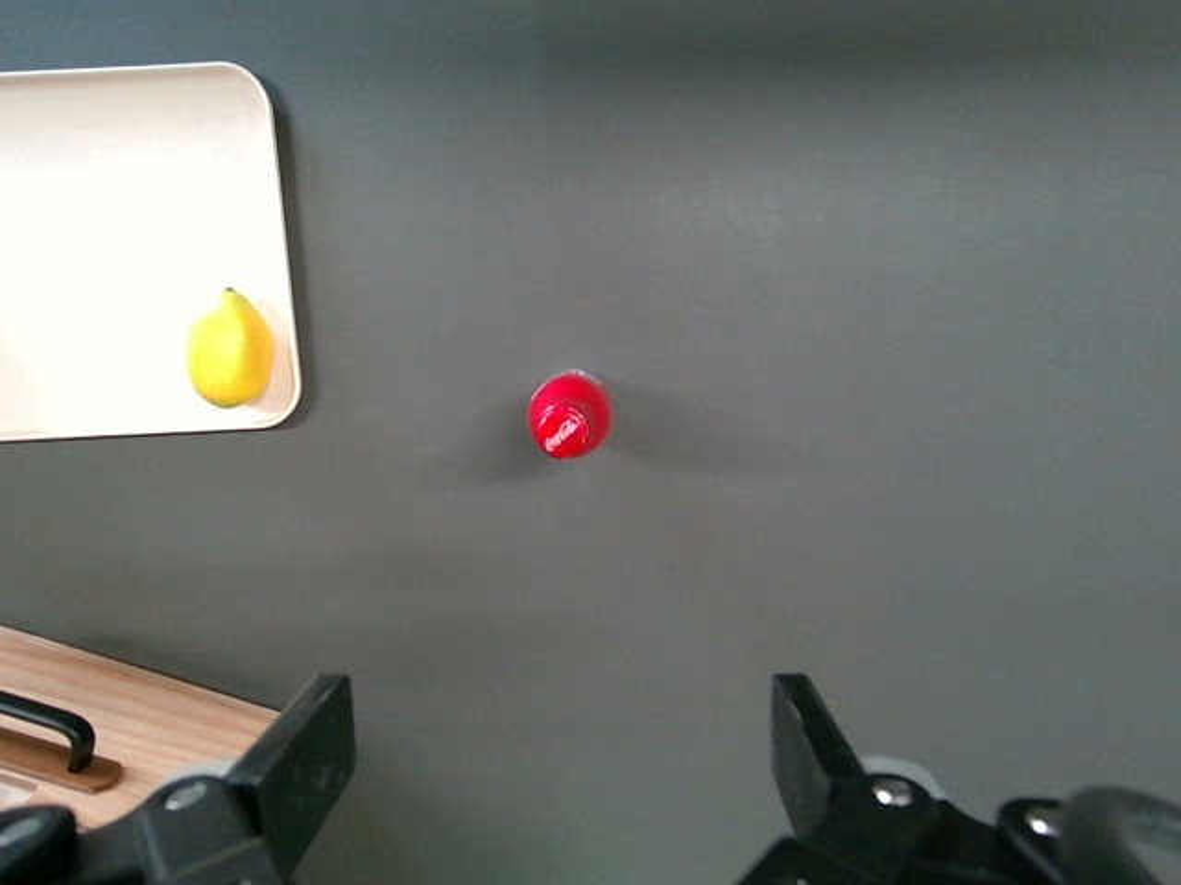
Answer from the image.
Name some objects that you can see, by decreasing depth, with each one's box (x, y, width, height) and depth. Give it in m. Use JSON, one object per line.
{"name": "white tray", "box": [0, 63, 301, 378], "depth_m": 0.523}
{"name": "yellow pear", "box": [186, 288, 87, 119], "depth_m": 0.502}
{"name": "wooden box", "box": [0, 627, 277, 201], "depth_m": 0.495}
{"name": "red bottle", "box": [528, 371, 83, 88], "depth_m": 0.395}

